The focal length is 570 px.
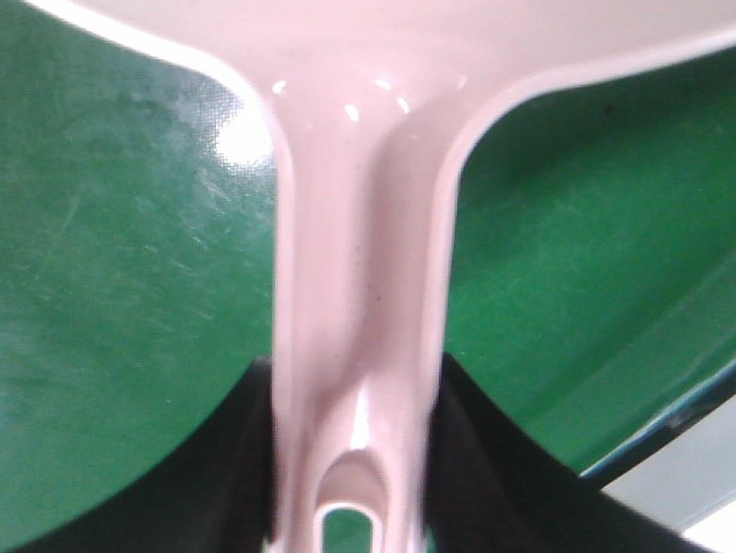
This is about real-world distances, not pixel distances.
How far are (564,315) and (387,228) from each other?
4.68 inches

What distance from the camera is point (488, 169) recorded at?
0.18 meters

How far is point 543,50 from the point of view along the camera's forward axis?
0.14 m

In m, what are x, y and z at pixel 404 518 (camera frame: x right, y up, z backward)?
(0.006, -0.043, -0.105)

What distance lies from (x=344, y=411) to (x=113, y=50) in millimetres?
135

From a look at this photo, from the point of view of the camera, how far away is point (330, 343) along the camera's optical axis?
4.32 inches

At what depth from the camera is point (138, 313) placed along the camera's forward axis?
223 millimetres

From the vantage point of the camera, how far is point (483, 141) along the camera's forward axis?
0.17 meters

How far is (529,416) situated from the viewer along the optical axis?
234 mm

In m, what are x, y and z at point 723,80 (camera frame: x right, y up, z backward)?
(0.097, 0.054, -0.158)

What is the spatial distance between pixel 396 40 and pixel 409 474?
91mm

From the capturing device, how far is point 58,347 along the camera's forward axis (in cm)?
24.1

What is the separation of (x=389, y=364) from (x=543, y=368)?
113mm

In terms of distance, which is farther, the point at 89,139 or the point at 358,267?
the point at 89,139

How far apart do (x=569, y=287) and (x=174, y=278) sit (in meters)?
0.14

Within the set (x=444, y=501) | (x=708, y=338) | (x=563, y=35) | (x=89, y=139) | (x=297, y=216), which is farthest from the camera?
(x=708, y=338)

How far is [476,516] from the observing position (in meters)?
0.07

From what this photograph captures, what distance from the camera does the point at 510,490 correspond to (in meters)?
0.07

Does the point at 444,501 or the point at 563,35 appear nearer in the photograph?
the point at 444,501

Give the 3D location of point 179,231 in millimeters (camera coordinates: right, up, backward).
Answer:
(-66, 16, -199)

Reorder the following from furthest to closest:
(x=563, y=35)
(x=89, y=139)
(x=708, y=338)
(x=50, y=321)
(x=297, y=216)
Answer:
(x=50, y=321) → (x=708, y=338) → (x=89, y=139) → (x=563, y=35) → (x=297, y=216)

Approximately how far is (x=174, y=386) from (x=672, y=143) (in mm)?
205

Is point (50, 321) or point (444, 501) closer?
point (444, 501)
